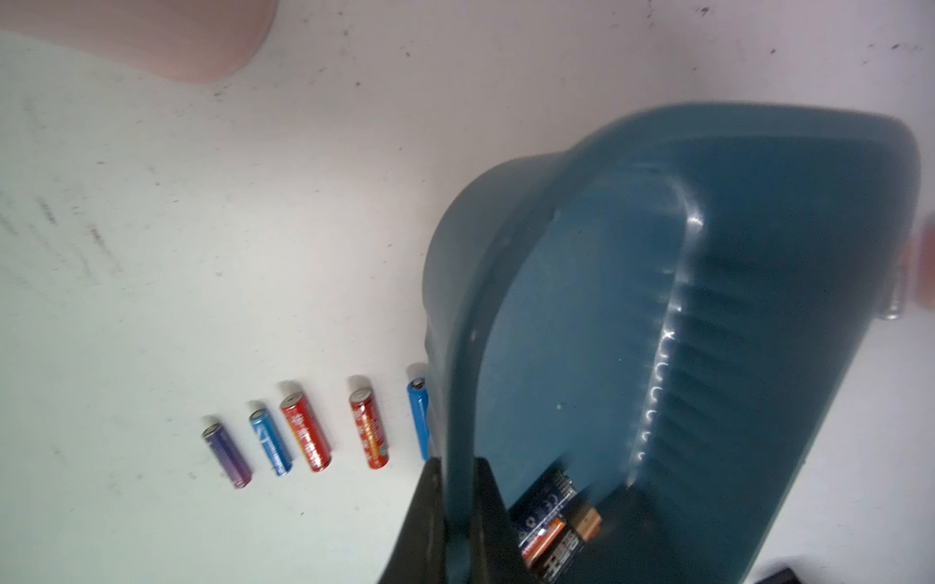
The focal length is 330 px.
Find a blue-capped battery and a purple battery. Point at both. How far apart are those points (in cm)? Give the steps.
Blue-capped battery: pixel (261, 420), depth ≈ 19.7 cm
Purple battery: pixel (215, 434), depth ≈ 20.1 cm
Gap in the image plane ≈ 3.2 cm
Depth gap = 20.1 - 19.7 = 0.4 cm
Straight-line distance = sqrt(gap in the image plane^2 + depth gap^2) = sqrt(3.2^2 + 0.4^2) = 3.2 cm
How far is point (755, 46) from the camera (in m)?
0.141
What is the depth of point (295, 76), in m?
0.146
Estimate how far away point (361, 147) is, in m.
0.155
